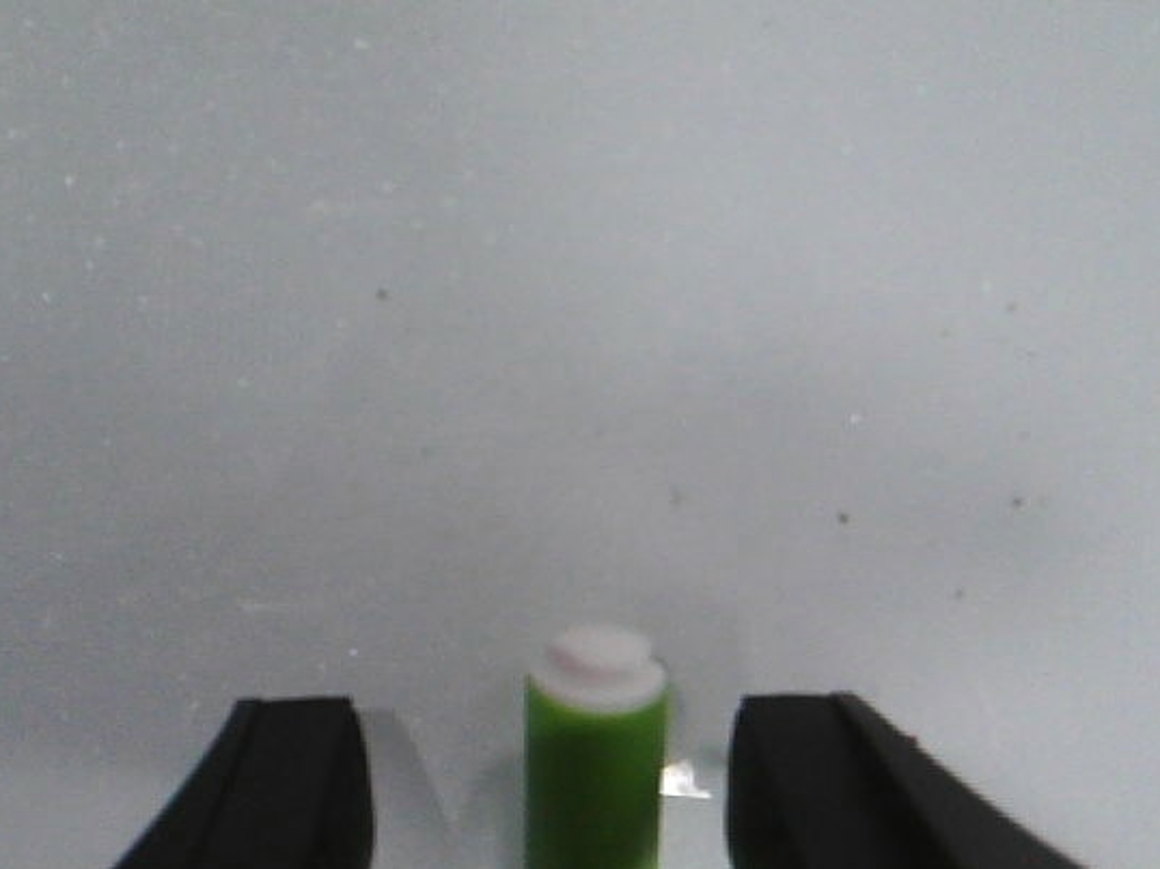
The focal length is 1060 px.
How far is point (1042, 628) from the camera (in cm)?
13.0
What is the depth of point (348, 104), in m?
0.115
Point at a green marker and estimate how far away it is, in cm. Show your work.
Location: (596, 699)
Edges: (527, 829), (657, 831)
Apparent size = √((657 − 527)² + (831 − 829)²) = 130 px
Actual size ≈ 1.4 cm
Distance = focal length × actual size ÷ apparent size = 1060 × 1.4 ÷ 130 = 11.4 cm
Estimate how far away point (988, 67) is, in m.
0.117
